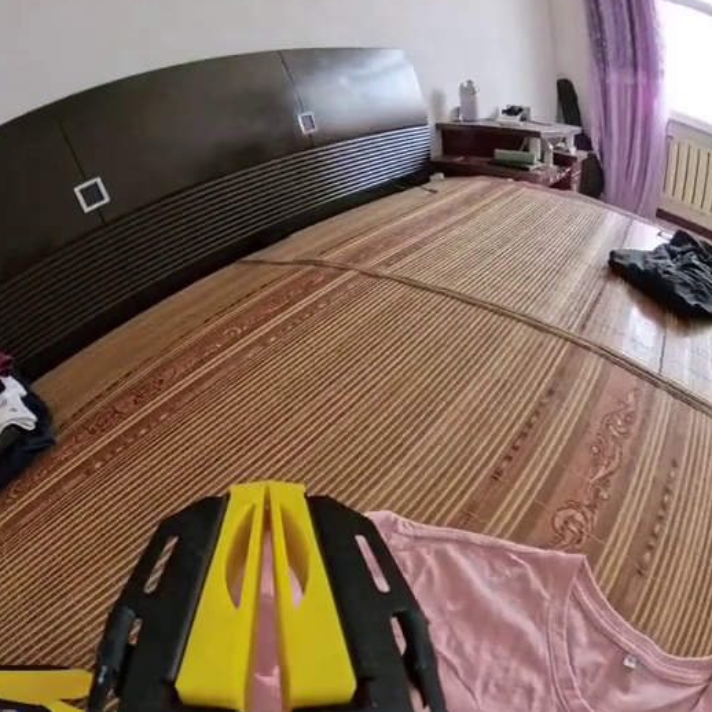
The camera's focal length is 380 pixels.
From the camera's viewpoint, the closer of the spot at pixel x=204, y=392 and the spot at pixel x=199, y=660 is the spot at pixel x=199, y=660.
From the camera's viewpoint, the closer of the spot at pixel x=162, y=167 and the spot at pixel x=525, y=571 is the spot at pixel x=525, y=571.
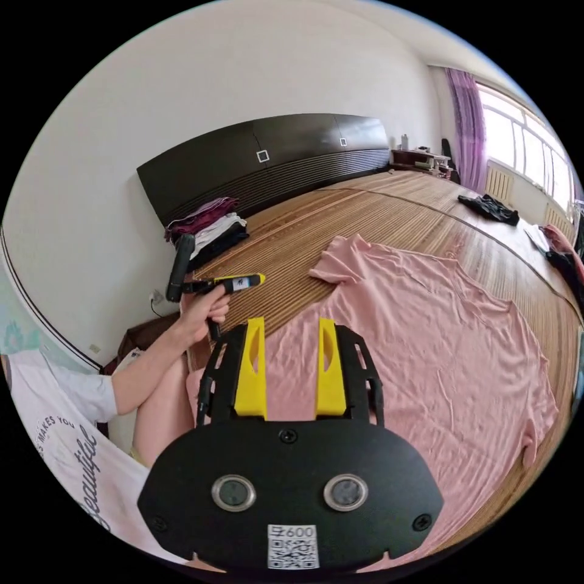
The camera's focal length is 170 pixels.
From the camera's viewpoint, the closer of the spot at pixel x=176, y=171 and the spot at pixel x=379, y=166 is the spot at pixel x=176, y=171.
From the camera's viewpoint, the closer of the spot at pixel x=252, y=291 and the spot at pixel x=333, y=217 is the spot at pixel x=252, y=291.
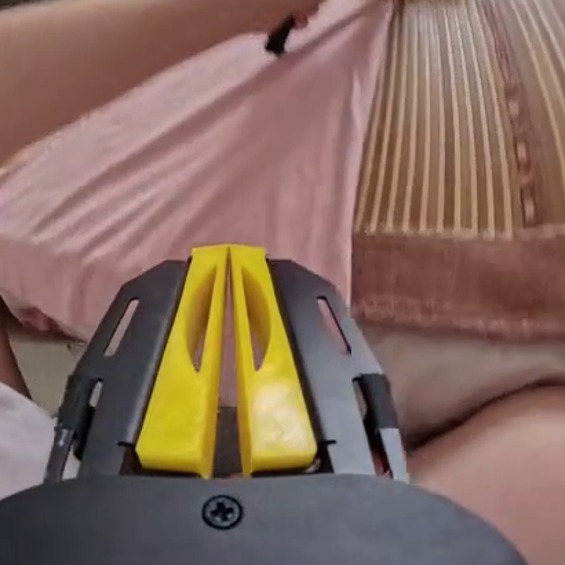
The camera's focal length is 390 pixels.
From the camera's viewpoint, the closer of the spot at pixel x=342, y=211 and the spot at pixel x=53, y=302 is the spot at pixel x=342, y=211.
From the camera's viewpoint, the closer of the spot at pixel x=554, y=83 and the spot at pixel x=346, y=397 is the spot at pixel x=346, y=397.
